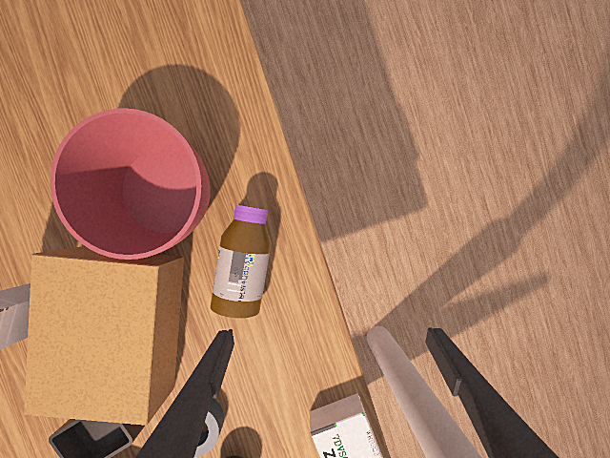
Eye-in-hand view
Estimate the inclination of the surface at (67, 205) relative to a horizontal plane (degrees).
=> approx. 86 deg
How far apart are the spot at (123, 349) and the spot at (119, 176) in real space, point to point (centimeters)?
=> approx. 16.0 centimeters
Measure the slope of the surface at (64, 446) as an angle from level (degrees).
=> approx. 90 deg
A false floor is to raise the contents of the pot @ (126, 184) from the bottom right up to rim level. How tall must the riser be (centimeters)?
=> approx. 6.1 centimeters
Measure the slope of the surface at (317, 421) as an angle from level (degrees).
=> approx. 90 deg
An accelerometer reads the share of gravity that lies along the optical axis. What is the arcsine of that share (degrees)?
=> approx. 87 deg
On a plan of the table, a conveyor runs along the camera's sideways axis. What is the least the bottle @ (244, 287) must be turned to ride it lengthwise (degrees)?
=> approx. 80 deg
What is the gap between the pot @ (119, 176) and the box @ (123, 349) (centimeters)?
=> approx. 0.6 centimeters
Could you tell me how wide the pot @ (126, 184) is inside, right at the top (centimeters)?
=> approx. 10.9 centimeters
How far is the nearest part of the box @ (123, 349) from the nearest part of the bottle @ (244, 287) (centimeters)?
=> approx. 3.8 centimeters
